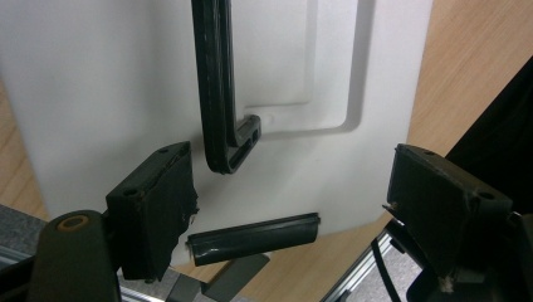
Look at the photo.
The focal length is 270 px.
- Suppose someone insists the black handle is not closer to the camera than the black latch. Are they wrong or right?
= wrong
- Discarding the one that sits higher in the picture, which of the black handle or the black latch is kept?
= the black latch
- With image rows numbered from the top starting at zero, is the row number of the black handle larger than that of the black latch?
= no
